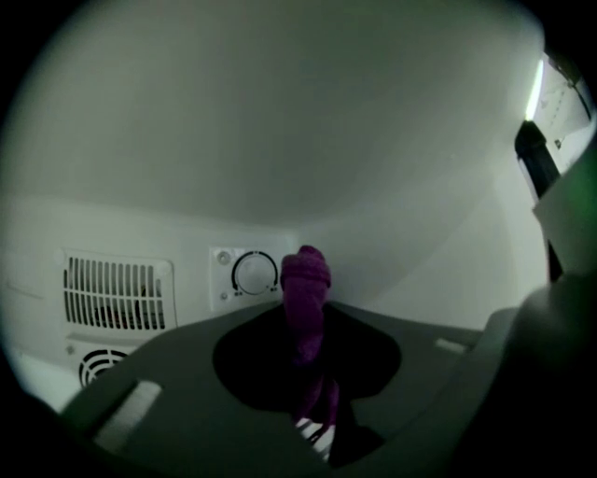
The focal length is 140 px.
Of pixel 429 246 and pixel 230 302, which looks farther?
pixel 230 302

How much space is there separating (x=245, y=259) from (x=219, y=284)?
27mm

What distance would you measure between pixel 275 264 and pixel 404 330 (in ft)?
0.33

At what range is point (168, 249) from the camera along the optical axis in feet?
0.24

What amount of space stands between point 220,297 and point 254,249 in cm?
4.4

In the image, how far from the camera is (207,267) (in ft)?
0.29

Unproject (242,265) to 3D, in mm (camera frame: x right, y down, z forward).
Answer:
(-44, 24, 103)

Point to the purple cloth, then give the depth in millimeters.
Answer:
(306, 275), 83 millimeters

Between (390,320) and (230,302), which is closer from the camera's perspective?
(390,320)

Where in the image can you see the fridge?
(280, 112)

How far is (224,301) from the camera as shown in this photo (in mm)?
89

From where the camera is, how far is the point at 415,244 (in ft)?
0.23

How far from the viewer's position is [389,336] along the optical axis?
0.167ft

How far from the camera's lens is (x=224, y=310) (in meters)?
0.09

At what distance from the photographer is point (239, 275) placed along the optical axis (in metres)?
0.10

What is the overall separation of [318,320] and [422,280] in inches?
2.63

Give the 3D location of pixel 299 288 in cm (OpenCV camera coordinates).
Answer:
(0.0, 3.2, 8.0)

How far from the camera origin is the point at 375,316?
0.07 m
